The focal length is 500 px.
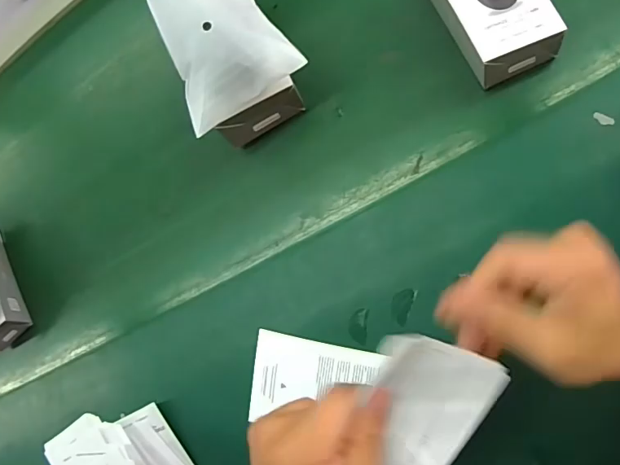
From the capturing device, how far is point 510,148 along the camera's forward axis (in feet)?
1.155

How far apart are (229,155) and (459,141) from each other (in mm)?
196

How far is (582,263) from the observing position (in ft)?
0.689

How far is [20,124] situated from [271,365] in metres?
0.431

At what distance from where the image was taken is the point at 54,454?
0.399 meters

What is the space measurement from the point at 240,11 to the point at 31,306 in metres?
0.392

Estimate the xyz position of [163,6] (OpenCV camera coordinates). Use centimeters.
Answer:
(-12.8, -18.0, 37.2)

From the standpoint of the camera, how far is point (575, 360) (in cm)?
21.7

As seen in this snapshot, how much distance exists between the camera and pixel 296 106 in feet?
1.314

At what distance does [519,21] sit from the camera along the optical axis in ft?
1.023

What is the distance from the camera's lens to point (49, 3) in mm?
555

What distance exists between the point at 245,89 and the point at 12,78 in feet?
1.379

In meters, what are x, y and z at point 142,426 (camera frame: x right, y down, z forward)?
(-0.159, 0.181, 0.421)

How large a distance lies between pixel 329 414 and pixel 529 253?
124 mm

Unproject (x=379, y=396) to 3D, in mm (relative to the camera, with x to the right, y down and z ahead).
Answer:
(32, 83, 242)

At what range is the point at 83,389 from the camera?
1.498 feet

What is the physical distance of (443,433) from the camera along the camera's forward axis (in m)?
0.248
